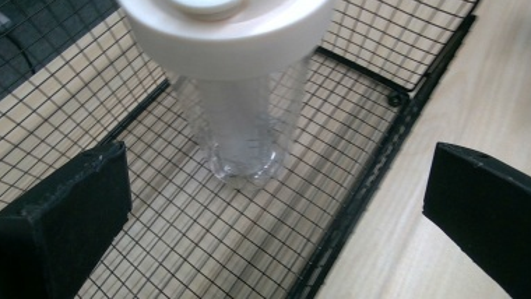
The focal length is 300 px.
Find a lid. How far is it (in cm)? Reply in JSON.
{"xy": [228, 20], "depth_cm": 9.2}
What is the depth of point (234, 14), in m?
0.09
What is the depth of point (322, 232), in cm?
23.4
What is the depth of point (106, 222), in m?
0.07
